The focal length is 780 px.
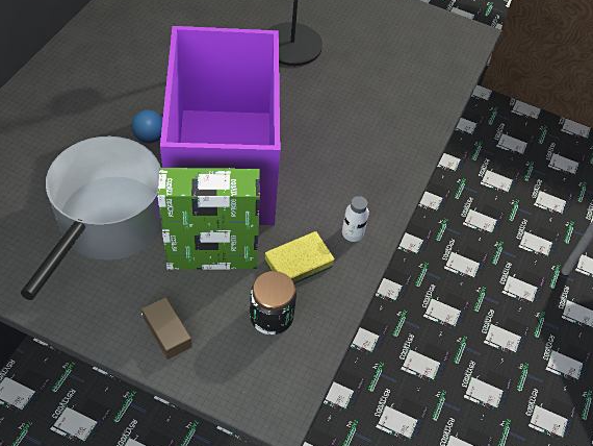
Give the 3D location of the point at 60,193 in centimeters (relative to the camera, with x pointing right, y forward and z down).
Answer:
(-43.6, 146.6, -5.5)

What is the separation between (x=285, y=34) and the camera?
180.1 cm

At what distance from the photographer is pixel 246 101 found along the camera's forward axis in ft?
5.377

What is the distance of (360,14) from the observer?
1884mm

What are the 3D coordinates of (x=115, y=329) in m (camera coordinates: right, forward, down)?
(-0.310, 1.353, 0.183)

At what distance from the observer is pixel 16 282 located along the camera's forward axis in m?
1.394

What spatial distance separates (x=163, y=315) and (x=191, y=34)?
0.537m

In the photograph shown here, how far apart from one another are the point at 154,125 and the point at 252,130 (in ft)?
0.672

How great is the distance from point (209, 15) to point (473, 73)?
24.85 inches

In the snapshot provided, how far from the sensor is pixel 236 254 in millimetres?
1400

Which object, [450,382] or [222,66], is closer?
[222,66]

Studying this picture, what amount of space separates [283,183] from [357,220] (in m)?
0.201

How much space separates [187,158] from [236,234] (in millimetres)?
154

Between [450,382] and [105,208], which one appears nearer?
[105,208]

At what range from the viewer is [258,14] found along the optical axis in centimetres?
185.7

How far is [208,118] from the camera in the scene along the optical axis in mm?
1649

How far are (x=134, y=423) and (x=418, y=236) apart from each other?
104.0cm

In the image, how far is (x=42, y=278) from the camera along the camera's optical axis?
1.246m

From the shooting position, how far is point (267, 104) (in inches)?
64.87

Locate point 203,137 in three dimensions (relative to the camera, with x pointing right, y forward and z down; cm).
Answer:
(-19.1, 161.7, -17.7)
